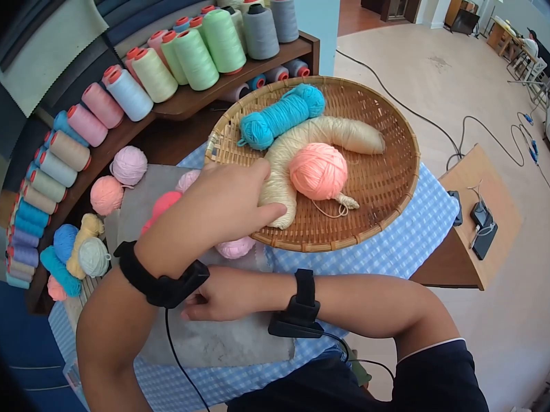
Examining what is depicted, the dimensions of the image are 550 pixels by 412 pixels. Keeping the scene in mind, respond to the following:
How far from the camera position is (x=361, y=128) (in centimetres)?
30.5

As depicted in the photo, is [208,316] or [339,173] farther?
[339,173]

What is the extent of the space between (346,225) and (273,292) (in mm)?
138

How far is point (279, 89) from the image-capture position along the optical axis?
0.341 m

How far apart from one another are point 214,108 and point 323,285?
1.339 feet

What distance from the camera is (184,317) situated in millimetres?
240

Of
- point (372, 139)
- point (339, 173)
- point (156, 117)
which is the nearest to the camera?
point (339, 173)

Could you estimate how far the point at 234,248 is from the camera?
0.266m

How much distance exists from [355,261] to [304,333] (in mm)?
128

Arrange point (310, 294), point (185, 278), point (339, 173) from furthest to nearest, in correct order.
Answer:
point (339, 173) > point (310, 294) > point (185, 278)

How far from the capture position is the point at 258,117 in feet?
1.001

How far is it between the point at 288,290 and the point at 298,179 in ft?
0.463

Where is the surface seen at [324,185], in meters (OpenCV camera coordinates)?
(0.064, -0.026, 0.266)

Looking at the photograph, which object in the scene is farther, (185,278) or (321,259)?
(321,259)

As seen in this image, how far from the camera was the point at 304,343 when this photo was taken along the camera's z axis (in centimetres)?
26.3

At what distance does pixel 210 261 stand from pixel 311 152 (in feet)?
0.736

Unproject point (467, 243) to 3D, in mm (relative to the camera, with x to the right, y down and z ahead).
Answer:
(580, 120, 439)

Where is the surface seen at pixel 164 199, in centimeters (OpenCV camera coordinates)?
(-15.7, -0.9, 27.1)

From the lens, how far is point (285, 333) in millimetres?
244

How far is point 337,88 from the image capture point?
1.068ft

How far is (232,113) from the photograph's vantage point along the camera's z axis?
1.064 ft

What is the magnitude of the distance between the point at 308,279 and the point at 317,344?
0.120 metres

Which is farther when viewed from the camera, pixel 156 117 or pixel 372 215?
pixel 156 117
